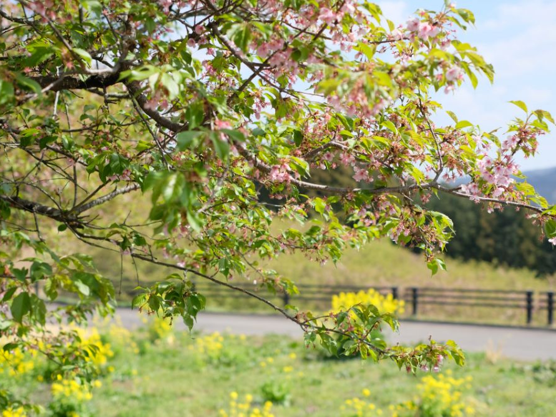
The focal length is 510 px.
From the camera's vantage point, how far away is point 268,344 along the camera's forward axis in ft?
35.5

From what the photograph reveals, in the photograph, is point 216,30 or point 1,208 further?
point 1,208

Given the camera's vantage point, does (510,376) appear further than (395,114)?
Yes

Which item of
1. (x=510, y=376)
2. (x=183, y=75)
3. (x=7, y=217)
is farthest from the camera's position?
(x=510, y=376)

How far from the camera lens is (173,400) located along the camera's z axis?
743 cm

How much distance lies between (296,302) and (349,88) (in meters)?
17.1

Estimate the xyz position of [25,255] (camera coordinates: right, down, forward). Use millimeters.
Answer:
(-6587, 1232, 13469)

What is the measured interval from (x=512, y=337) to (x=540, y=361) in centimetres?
288

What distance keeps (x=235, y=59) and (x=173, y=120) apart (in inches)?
17.8

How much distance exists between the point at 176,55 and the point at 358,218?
209 cm

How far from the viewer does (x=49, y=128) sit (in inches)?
130

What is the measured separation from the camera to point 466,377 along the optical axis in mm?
7773

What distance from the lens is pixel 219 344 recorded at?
994 cm

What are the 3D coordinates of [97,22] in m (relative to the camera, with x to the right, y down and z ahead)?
(-0.96, -0.98, 2.72)

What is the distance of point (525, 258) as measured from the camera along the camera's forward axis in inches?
853

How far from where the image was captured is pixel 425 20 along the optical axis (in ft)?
6.91

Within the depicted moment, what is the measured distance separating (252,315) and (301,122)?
1347cm

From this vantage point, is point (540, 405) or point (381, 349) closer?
point (381, 349)

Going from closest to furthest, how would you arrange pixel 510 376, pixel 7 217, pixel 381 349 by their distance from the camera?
pixel 381 349, pixel 7 217, pixel 510 376

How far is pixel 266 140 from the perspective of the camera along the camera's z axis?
248cm

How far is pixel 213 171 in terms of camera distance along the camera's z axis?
2665 millimetres

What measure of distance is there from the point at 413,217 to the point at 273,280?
1.20m

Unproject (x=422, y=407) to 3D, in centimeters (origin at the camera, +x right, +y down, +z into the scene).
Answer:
(181, 250, 641)
